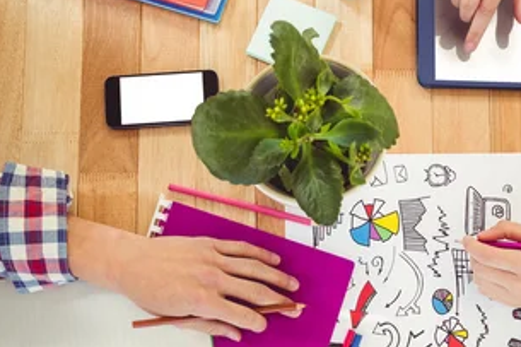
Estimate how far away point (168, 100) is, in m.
0.912
